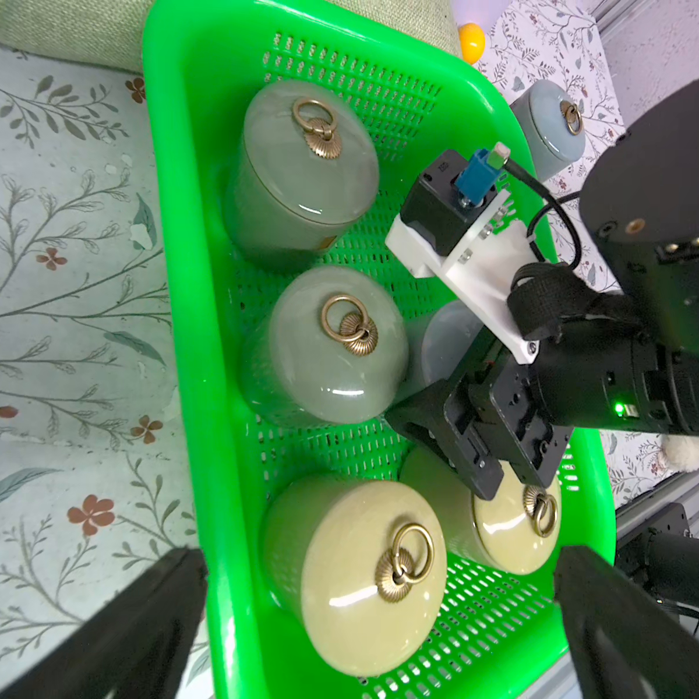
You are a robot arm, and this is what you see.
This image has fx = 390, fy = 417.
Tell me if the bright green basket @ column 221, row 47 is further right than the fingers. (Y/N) N
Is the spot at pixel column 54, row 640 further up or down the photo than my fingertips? down
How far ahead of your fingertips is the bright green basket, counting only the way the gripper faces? 18.8 cm
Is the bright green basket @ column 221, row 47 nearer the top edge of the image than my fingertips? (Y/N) Y
